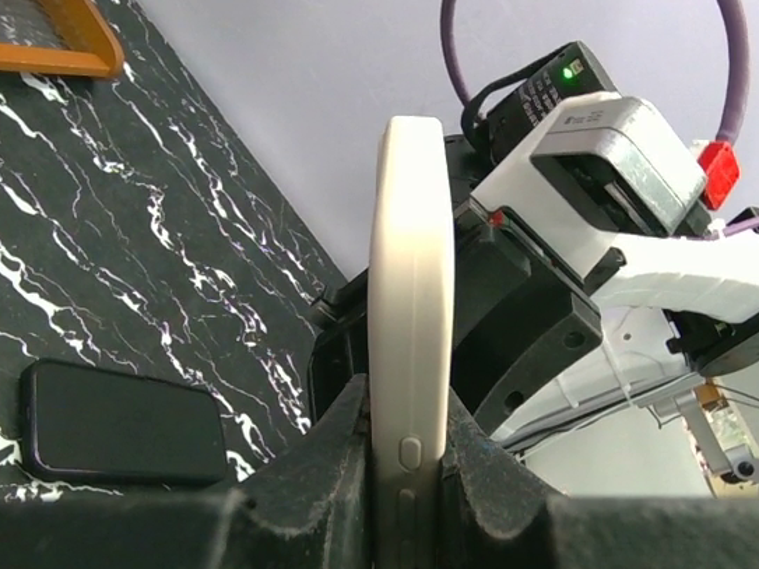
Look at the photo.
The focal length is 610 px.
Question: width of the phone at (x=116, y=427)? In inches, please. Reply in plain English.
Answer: Something like 3.0 in.

